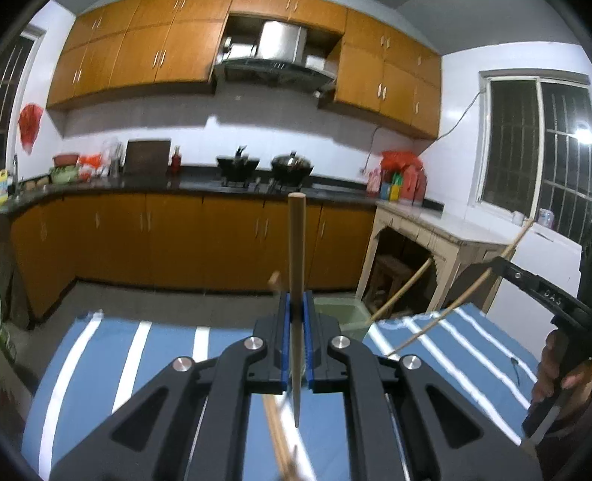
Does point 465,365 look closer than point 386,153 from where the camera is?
Yes

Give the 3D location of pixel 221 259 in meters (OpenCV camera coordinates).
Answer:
(-0.492, 0.128, 1.473)

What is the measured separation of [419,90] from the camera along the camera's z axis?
1.538m

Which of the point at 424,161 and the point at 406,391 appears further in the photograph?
the point at 424,161

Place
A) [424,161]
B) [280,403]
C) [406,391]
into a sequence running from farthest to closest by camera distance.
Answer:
[424,161] > [280,403] > [406,391]

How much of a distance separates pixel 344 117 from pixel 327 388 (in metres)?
2.192

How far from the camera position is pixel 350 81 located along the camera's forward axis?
141.2 centimetres

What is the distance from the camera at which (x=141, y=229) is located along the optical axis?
1.245 metres

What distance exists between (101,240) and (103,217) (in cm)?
17.1

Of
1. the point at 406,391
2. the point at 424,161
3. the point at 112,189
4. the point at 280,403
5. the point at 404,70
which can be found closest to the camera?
the point at 406,391

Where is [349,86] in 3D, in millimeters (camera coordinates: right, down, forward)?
(399, -1165, 1423)

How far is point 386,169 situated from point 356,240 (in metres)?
0.876

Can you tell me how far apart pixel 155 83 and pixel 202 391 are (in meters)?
1.833

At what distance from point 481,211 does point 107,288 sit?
2.970m

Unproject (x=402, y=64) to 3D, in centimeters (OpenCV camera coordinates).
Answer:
(92.9, -154.5, 141.4)

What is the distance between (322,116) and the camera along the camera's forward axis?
5.972 feet

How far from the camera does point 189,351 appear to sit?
0.371m

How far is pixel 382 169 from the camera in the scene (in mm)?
2045

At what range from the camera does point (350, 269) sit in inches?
69.02

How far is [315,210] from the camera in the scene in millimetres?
1506

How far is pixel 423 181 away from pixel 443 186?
0.673 feet

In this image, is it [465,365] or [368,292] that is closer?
[465,365]

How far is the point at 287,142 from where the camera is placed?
72.27 inches
